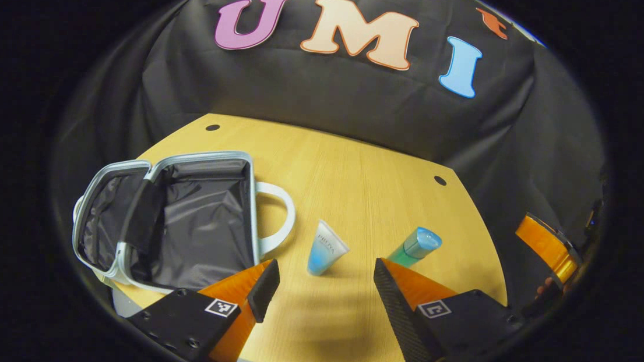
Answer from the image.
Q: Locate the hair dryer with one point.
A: I'd need a view that shows the hair dryer, and this one doesn't.
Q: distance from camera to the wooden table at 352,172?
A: 506 millimeters
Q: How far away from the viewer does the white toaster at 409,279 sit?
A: No white toaster in view, so I can't say.
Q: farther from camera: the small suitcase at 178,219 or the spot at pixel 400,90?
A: the spot at pixel 400,90
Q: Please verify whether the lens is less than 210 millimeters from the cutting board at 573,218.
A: The camera can't see the cutting board from here.
